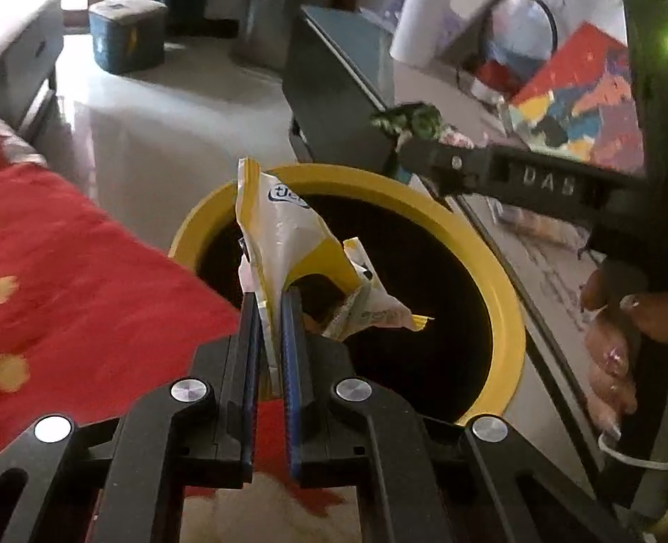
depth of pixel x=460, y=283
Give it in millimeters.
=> ~376 millimeters
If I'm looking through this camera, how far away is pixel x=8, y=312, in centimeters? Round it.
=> ~15 centimeters
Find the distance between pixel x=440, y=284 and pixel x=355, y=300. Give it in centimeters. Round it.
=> ~26 centimeters
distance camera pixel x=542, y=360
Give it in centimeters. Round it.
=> ~43 centimeters
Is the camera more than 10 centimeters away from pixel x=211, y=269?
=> yes
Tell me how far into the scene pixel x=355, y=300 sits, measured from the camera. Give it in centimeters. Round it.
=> ~15 centimeters
